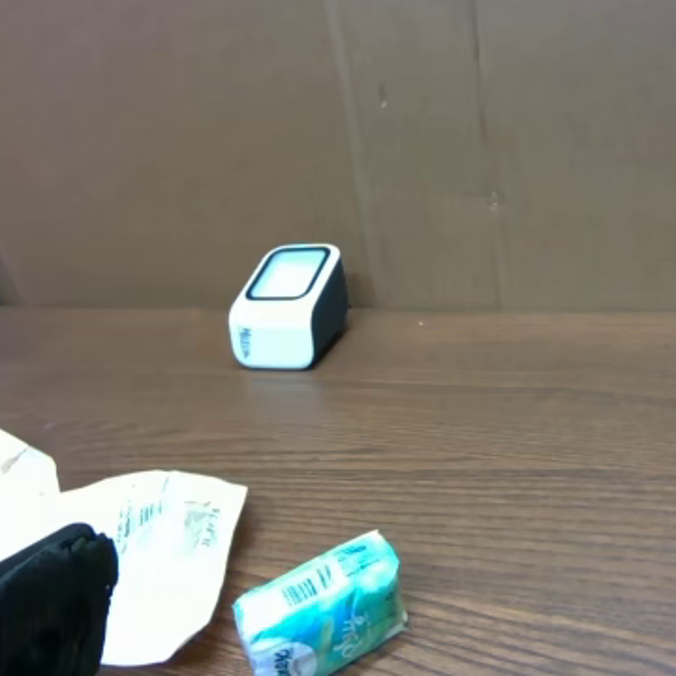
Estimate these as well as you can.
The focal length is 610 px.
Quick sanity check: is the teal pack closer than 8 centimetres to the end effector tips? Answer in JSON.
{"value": false}
